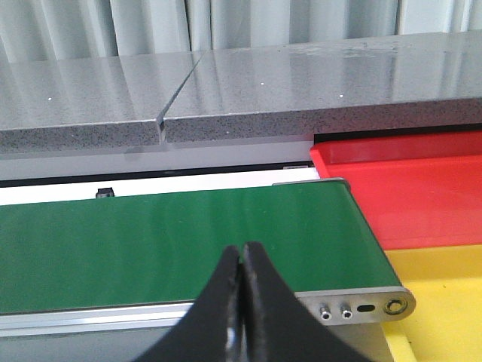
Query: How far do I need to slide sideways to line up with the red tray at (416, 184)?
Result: 228mm to the right
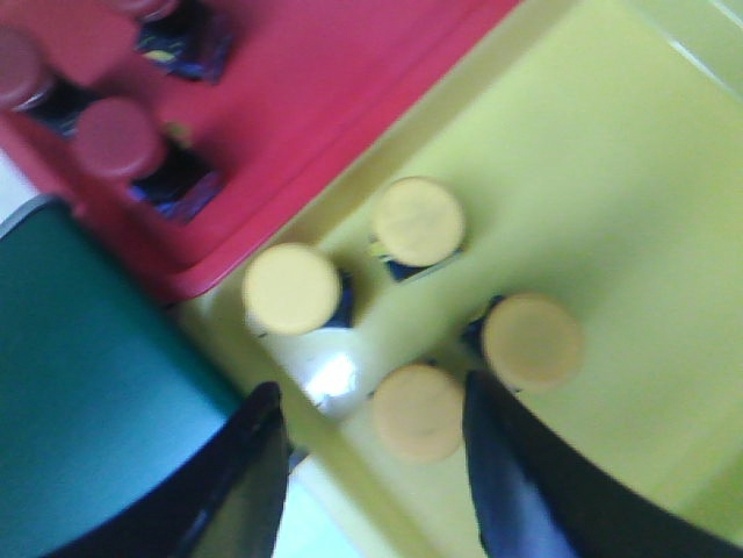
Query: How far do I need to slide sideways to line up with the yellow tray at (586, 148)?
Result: 113mm to the right
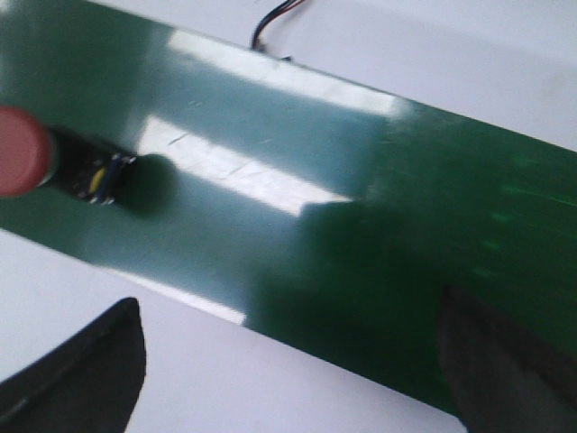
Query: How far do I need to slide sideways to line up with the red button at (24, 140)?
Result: 110mm to the left
